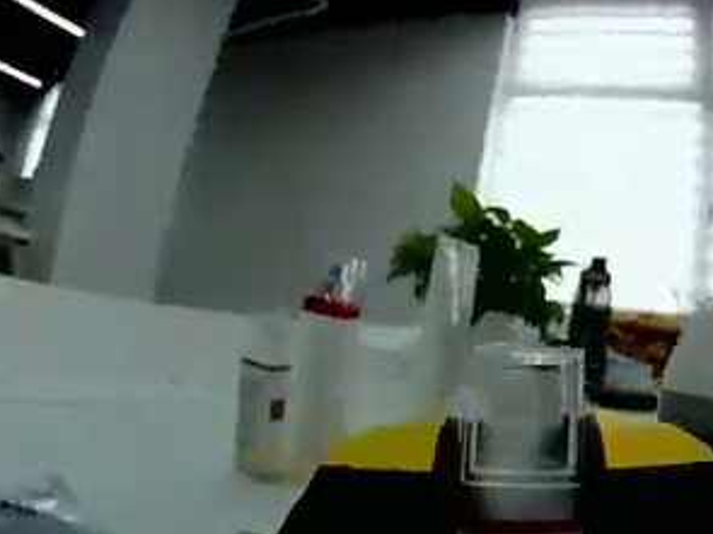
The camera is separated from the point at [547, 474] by 0.1m.
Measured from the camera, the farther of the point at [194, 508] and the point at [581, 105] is the point at [581, 105].
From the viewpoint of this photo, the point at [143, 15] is 2.3m away.
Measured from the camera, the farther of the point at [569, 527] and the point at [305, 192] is the point at [305, 192].
